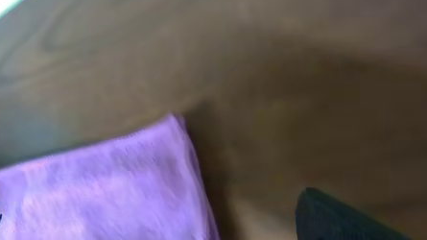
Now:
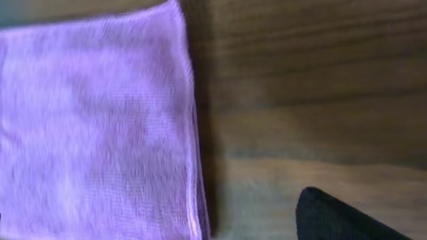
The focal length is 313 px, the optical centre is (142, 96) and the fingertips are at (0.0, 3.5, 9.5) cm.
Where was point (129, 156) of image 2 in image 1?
out of view
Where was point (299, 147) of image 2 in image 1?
out of view
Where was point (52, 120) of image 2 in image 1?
out of view
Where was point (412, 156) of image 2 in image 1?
out of view
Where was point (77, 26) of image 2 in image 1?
[86, 152]
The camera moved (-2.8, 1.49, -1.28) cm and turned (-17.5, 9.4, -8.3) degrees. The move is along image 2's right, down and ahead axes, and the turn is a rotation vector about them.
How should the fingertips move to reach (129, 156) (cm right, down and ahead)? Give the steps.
In image 1: out of view, so can't triangulate
Depth ~ 19.1 cm
Right of the camera = (x - centre x) * depth / focal length = (129 - 142) * 19.1 / 313 = -0.8 cm
Down from the camera = (y - centre y) * depth / focal length = (156 - 96) * 19.1 / 313 = 3.7 cm
From the fingertips = (right, down, depth) - fingertips = (-0.8, 3.7, 19.1) - (0.0, 3.5, 9.5) = (-0.8, 0.2, 9.6) cm
Between the fingers? no
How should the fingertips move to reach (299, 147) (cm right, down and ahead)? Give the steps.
In image 1: out of view, so can't triangulate
Depth ~ 15.4 cm
Right of the camera = (x - centre x) * depth / focal length = (299 - 142) * 15.4 / 313 = 7.7 cm
Down from the camera = (y - centre y) * depth / focal length = (147 - 96) * 15.4 / 313 = 2.5 cm
From the fingertips = (right, down, depth) - fingertips = (7.7, 2.5, 15.4) - (0.0, 3.5, 9.5) = (7.7, -1.0, 5.9) cm
Between the fingers? no
